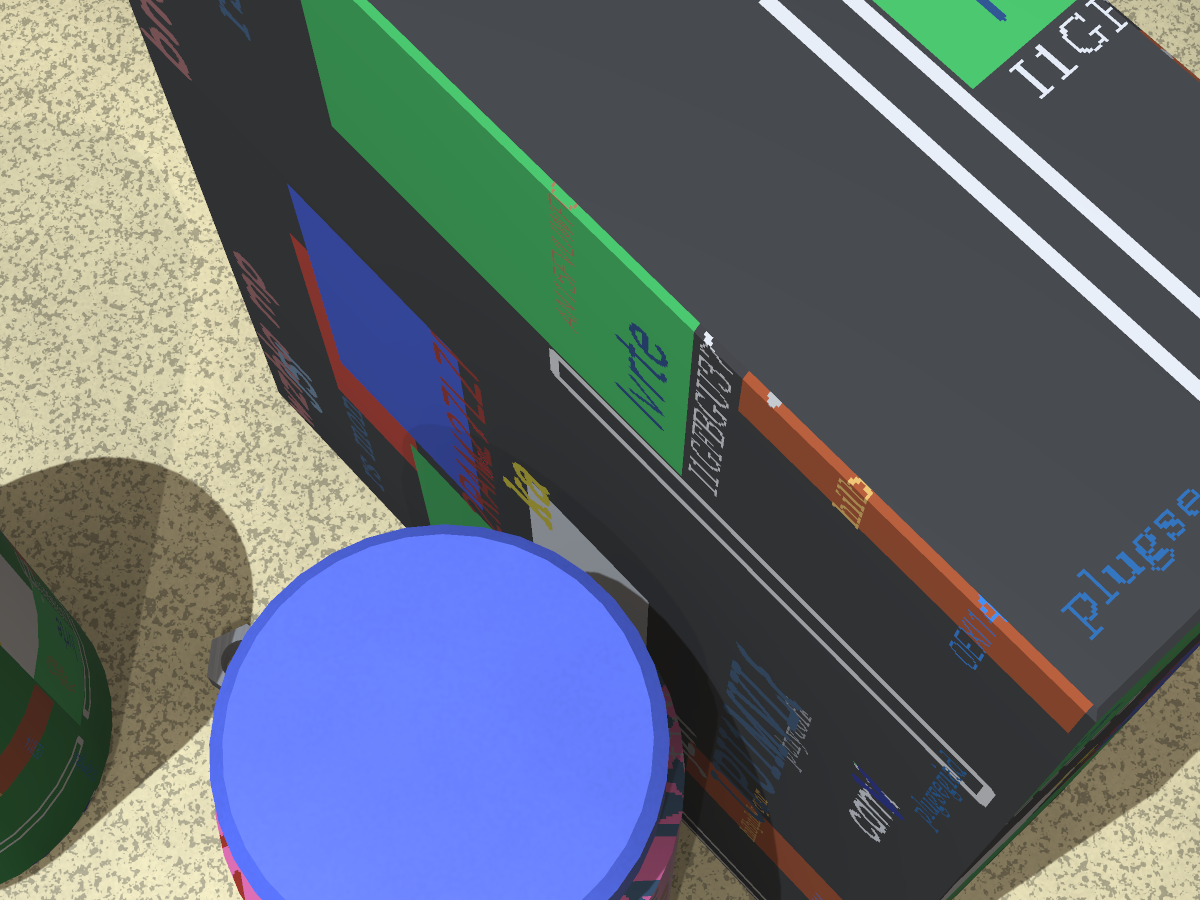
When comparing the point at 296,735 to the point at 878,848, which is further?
the point at 878,848

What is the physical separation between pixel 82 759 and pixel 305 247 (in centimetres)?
12.4

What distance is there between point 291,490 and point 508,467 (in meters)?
0.130

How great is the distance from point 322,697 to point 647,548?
0.048 metres

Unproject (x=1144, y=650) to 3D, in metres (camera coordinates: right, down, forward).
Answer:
(0.050, 0.018, 0.198)

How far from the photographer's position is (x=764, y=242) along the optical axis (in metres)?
0.213

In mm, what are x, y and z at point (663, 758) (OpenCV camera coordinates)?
(8, 38, 268)

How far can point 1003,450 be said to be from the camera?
20.5 centimetres

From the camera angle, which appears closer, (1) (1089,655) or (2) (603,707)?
(1) (1089,655)

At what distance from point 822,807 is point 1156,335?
0.392 ft

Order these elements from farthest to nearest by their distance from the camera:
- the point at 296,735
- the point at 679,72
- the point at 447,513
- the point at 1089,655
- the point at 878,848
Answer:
the point at 447,513 → the point at 878,848 → the point at 296,735 → the point at 679,72 → the point at 1089,655

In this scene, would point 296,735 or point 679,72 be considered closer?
point 679,72

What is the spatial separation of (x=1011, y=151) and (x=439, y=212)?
2.79 inches

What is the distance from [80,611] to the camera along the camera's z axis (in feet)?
1.410

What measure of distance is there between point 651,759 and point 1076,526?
0.081 meters

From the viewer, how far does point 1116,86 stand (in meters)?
0.219

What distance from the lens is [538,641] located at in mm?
272

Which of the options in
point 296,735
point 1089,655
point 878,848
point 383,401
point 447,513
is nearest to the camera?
point 1089,655

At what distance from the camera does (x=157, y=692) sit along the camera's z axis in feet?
1.390

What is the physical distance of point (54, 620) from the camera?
379 millimetres

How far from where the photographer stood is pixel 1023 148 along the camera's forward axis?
8.51 inches

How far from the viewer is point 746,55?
220 mm

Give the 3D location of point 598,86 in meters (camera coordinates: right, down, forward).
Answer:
(0.000, -0.037, 0.219)
